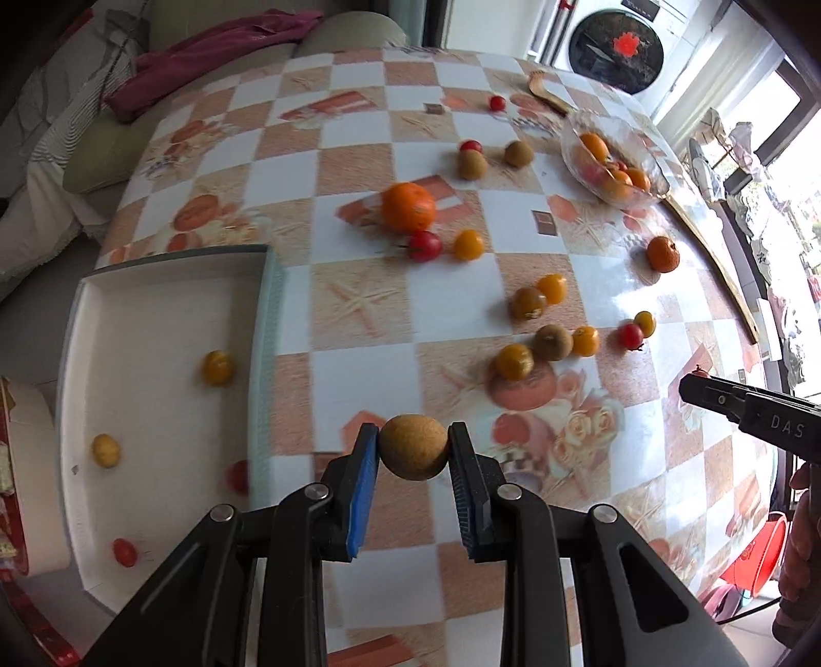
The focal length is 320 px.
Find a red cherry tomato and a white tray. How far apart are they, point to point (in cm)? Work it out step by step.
Red cherry tomato: at (423, 246), depth: about 19.7 cm
White tray: at (147, 320), depth: about 18.3 cm
Offset in the image plane: about 22.1 cm
Depth offset = 19.7 - 18.3 = 1.4 cm
Total distance = sqrt(offset in the image plane^2 + depth offset^2) = sqrt(22.1^2 + 1.4^2) = 22.1 cm
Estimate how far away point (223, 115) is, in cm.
25.1
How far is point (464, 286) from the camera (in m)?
0.211
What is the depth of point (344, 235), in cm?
21.4
